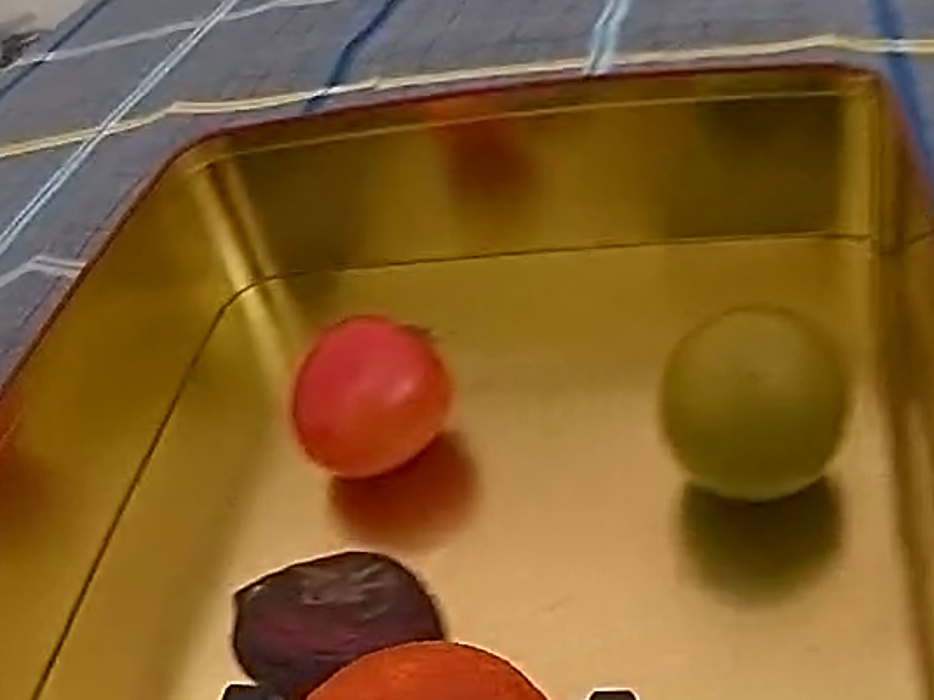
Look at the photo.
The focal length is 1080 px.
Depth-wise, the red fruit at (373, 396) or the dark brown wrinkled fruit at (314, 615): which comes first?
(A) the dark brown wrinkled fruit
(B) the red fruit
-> A
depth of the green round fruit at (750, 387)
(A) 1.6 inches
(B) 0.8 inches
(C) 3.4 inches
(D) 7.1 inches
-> D
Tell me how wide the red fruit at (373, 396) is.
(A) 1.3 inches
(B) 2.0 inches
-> A
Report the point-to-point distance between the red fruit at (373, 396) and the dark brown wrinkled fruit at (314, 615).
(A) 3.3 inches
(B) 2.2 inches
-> B
